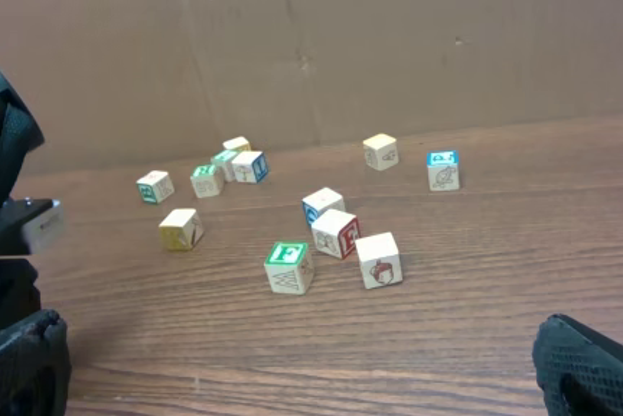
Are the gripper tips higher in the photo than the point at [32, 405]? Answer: yes
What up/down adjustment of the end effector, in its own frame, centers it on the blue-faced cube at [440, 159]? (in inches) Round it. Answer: 5 inches down
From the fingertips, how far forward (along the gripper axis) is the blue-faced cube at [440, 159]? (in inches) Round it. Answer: approximately 14 inches
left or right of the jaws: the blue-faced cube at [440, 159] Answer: right
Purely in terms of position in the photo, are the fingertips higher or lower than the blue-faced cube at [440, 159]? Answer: lower
